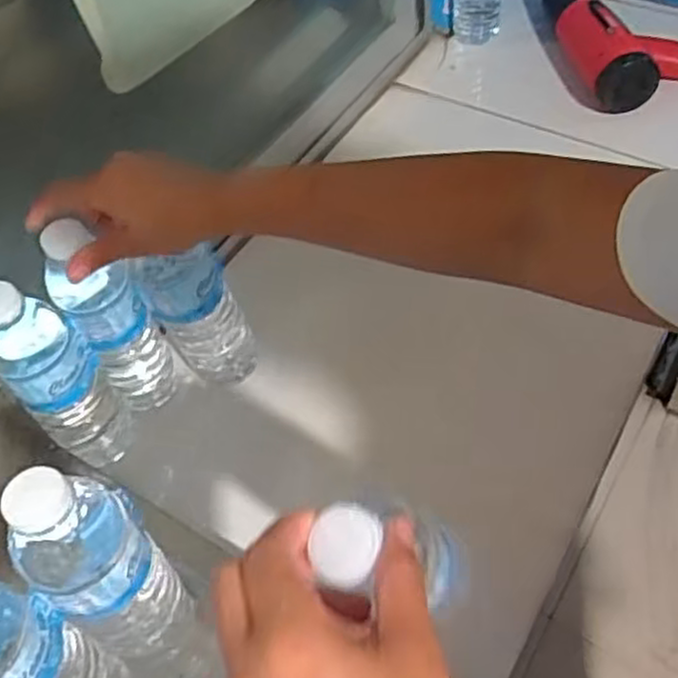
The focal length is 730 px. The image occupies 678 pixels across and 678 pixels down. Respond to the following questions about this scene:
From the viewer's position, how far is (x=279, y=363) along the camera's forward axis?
685mm

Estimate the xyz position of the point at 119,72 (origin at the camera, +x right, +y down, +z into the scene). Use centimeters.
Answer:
(-17.0, -20.6, 55.9)

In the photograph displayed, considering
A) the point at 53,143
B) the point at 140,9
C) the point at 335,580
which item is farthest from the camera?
the point at 53,143

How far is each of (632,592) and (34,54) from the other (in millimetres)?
1331

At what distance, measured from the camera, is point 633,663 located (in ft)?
4.311

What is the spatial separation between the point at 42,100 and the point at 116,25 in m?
0.315

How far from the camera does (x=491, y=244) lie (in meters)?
0.440

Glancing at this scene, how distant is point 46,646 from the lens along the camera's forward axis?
410mm

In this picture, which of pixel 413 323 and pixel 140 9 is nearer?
pixel 140 9

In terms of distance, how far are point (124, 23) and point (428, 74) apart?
0.466m

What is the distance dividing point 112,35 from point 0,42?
0.290 meters

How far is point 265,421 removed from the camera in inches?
25.87

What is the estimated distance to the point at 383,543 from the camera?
30.0 cm

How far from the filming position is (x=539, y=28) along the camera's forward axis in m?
0.932

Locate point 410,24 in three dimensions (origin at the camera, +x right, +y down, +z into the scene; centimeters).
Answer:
(9.3, -40.7, 91.3)

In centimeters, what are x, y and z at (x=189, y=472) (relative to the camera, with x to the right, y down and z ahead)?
(-12.8, 11.4, 64.4)

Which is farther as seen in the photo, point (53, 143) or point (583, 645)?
point (583, 645)

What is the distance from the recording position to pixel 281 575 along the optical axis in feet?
0.875

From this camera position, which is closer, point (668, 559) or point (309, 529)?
point (309, 529)

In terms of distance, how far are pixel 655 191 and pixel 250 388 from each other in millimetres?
413

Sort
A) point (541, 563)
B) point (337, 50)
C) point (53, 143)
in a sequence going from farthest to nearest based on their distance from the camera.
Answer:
point (337, 50) > point (53, 143) > point (541, 563)

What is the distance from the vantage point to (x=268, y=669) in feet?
0.822

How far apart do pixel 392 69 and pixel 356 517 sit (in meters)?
0.730
